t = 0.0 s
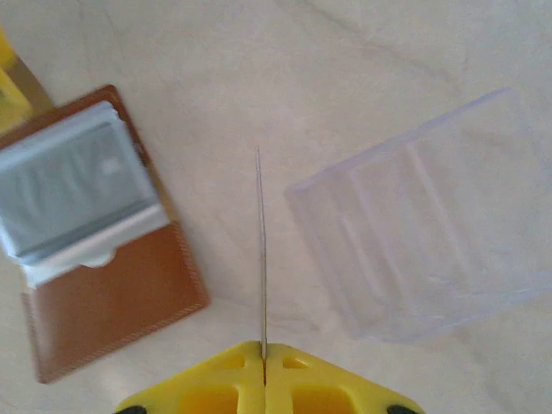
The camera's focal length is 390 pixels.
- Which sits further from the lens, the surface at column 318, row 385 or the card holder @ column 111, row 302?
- the card holder @ column 111, row 302
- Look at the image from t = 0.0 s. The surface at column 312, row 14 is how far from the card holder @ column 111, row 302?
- 0.223 meters
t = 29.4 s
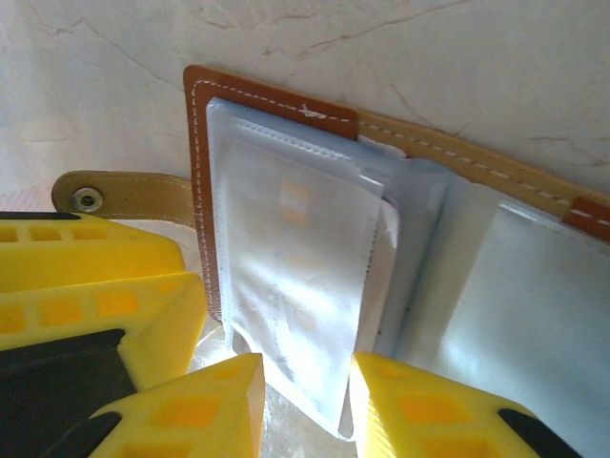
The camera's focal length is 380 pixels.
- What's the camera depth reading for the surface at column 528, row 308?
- 0.071 meters
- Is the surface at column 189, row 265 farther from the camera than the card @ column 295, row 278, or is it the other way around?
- the surface at column 189, row 265
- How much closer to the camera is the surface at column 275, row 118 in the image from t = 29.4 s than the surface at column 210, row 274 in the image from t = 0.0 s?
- 0.150 meters
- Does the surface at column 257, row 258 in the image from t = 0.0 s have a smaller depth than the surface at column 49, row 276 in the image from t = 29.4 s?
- nope
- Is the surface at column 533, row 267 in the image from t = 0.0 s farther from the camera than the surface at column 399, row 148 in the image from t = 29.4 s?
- yep
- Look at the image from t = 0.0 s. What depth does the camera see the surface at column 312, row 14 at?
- 0.261 meters
